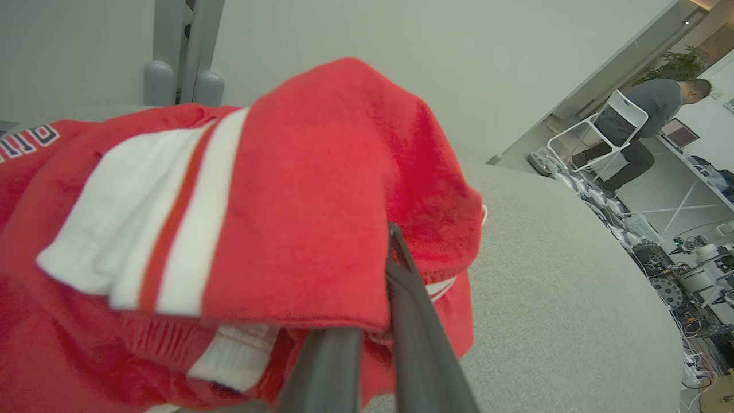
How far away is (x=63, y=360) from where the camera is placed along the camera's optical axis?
3.98 inches

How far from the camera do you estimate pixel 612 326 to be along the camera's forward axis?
381mm

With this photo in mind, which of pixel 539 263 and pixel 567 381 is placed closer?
pixel 567 381

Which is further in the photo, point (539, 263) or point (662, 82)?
point (662, 82)

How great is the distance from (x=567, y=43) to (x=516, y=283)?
680 millimetres

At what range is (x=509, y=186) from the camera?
516mm

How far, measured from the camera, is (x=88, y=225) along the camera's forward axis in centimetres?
10.5

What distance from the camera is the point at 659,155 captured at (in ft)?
8.50

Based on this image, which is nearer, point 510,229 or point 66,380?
point 66,380

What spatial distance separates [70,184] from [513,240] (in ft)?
1.39

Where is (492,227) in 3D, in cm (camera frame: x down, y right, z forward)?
(2.9, 16.5, 37.0)

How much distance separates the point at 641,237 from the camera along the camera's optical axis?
6.944ft

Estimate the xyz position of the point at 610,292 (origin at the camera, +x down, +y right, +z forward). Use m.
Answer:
(0.144, 0.400, 0.449)

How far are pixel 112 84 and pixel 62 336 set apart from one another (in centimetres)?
47.8

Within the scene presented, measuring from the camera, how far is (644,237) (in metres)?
2.14

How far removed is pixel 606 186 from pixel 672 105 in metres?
0.81

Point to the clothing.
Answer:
[298, 189]

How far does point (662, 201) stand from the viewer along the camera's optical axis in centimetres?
255.9
